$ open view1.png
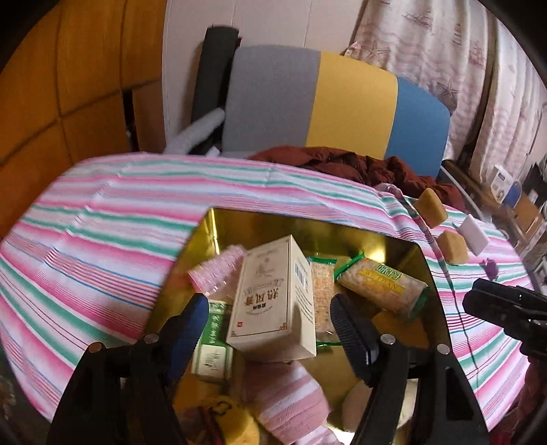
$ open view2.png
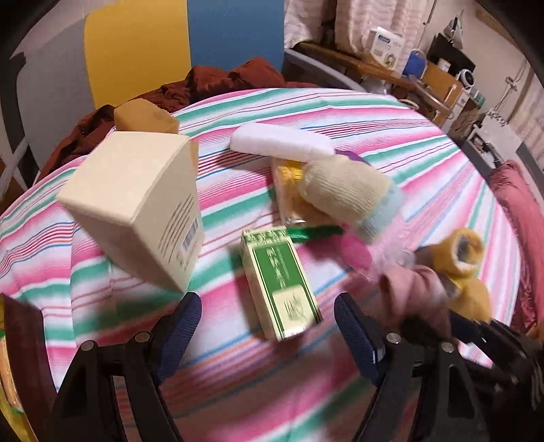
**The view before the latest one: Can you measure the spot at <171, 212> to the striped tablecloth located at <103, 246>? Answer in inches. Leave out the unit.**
4.8

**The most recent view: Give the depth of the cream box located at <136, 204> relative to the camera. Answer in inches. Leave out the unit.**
2.3

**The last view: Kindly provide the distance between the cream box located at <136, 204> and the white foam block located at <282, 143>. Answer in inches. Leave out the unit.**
5.9

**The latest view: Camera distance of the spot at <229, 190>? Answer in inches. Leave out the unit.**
7.4

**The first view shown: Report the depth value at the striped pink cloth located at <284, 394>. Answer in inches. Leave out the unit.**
4.5

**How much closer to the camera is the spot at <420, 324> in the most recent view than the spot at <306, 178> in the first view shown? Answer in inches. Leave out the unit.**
11.5

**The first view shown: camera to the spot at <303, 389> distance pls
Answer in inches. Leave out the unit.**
4.6

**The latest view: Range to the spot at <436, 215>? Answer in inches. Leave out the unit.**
8.4

